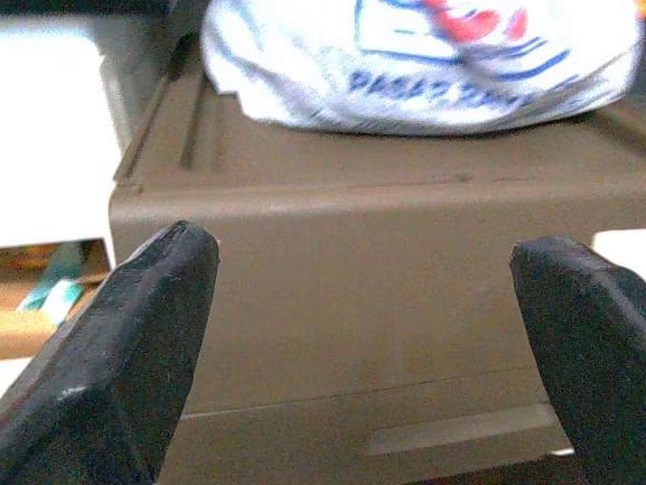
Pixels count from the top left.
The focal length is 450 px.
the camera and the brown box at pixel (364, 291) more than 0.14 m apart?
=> Yes
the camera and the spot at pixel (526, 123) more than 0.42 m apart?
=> No
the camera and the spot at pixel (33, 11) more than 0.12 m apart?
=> Yes
